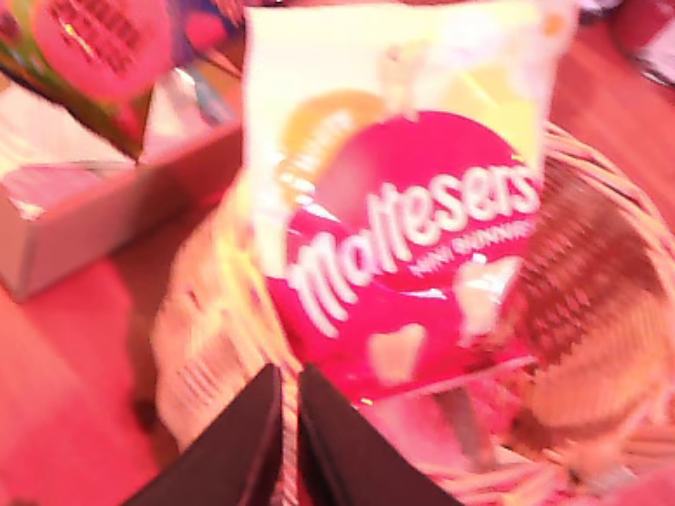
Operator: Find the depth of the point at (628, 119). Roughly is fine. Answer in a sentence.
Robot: The camera is 62cm from the point at (628, 119).
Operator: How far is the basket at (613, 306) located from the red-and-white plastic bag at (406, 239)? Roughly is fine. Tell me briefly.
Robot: Somewhere around 16cm.
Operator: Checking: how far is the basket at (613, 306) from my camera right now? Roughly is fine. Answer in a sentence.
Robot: It's about 40cm away.
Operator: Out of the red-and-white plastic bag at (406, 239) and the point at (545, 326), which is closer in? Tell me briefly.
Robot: Looks like the red-and-white plastic bag at (406, 239).
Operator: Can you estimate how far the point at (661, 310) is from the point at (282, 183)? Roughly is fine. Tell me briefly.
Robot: ~19cm
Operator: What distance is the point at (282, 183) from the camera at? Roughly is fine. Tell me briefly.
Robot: Looks like 26cm.
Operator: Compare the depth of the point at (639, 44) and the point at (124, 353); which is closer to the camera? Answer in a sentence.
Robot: The point at (124, 353) sits closer.
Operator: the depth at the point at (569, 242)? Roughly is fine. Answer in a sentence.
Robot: The camera is 41cm from the point at (569, 242).
